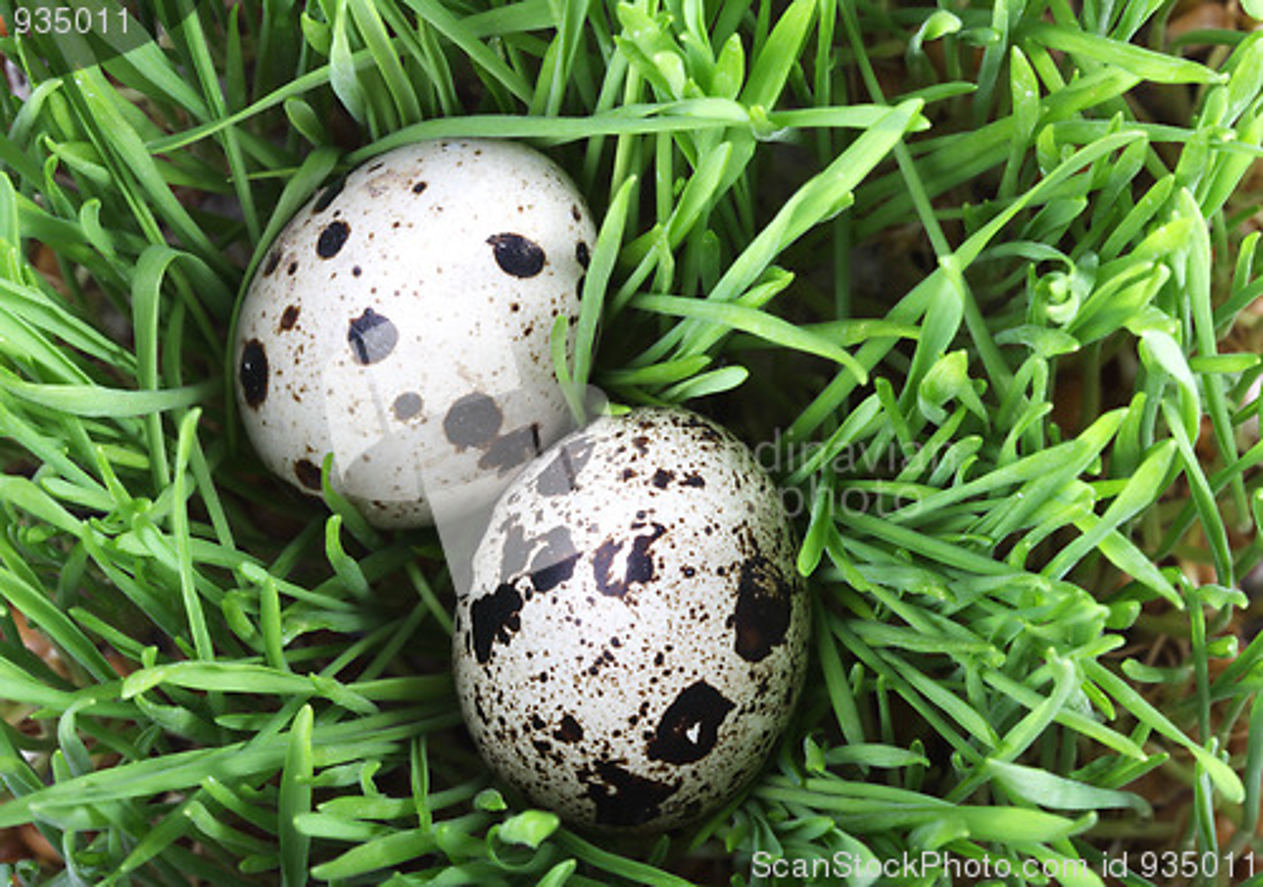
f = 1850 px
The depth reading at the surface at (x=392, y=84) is one hundred forty-five millimetres.
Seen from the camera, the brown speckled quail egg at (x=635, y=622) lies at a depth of one hundred thirty-four millimetres.
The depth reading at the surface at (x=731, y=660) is one hundred thirty-six millimetres.
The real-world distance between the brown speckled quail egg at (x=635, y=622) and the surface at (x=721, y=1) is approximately forty-nine millimetres.
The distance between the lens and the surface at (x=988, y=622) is one hundred thirty-six millimetres.
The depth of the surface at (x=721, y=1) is one hundred forty-three millimetres.
